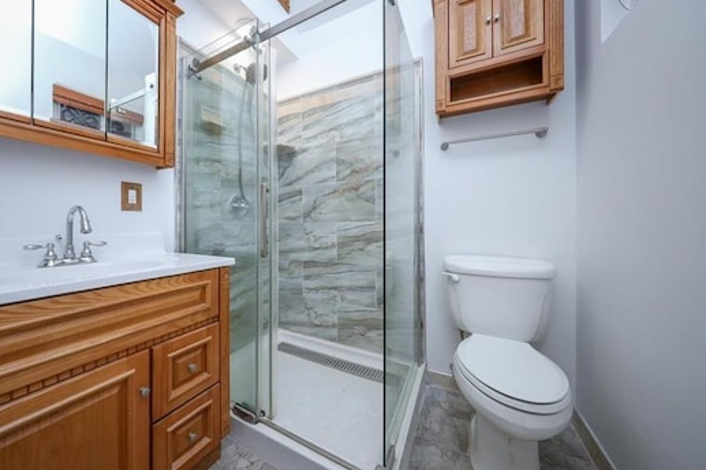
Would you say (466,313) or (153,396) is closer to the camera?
(153,396)

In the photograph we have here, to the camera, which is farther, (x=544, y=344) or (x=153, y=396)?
(x=544, y=344)

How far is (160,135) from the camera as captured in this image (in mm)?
1131

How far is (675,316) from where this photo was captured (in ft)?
3.04

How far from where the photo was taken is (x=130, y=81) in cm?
104

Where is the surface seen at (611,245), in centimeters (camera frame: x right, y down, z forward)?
(99, 3, 124)

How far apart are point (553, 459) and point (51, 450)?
170 cm

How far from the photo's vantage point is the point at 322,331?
76.5 inches

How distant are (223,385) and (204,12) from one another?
186cm

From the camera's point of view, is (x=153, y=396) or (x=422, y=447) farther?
(x=422, y=447)

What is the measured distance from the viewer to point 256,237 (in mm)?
1226

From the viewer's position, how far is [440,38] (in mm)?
1472

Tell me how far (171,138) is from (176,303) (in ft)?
2.57

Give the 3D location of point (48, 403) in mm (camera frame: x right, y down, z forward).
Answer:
(-699, 383, 573)

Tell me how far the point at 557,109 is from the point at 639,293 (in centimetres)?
94

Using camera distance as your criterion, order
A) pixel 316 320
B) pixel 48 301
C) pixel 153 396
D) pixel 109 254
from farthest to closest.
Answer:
pixel 316 320 > pixel 109 254 > pixel 153 396 > pixel 48 301

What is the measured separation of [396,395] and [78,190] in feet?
4.90

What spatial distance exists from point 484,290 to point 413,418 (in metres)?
0.68

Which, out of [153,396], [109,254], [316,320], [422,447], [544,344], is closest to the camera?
[153,396]

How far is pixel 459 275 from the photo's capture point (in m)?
1.50

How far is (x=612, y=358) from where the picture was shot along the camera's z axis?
1236mm

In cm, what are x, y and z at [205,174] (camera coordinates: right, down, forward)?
(-79, -32, 138)

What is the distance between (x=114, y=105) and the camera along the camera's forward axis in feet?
3.27
